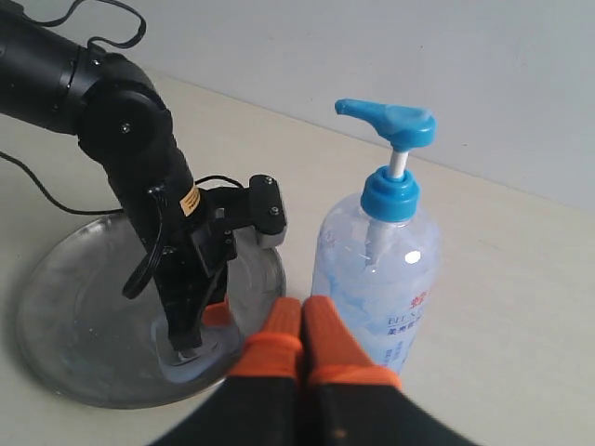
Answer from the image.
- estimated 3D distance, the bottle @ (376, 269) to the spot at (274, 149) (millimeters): 436
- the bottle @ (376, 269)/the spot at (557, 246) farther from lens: spot at (557, 246)
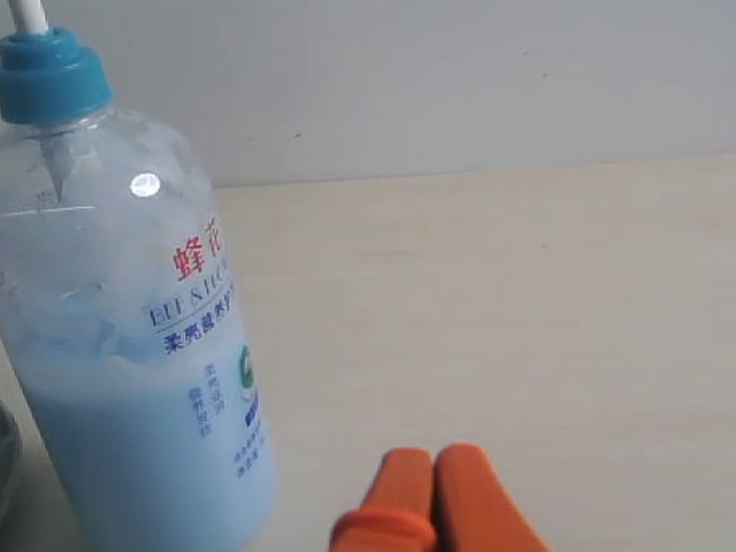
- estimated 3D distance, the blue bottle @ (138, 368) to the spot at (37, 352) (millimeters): 35
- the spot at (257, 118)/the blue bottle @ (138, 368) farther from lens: spot at (257, 118)
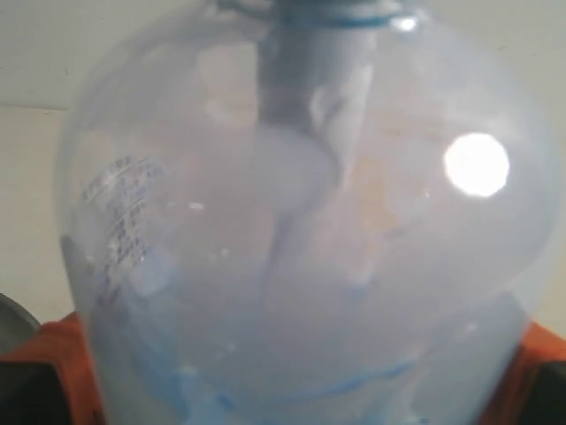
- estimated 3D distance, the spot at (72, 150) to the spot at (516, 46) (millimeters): 431
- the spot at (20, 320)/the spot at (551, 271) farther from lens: spot at (551, 271)
